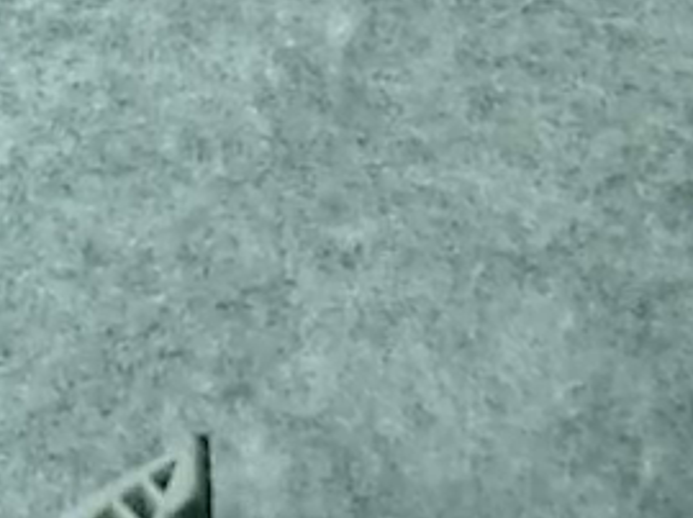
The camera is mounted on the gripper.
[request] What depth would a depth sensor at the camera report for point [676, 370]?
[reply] 0.184 m
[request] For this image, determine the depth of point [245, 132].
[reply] 0.191 m
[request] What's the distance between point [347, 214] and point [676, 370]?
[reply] 0.057 m
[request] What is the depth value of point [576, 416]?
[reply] 0.179 m
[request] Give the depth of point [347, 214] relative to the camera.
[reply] 0.188 m
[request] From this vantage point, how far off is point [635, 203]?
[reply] 0.195 m
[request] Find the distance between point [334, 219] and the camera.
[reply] 0.187 m
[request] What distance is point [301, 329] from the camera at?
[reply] 0.179 m
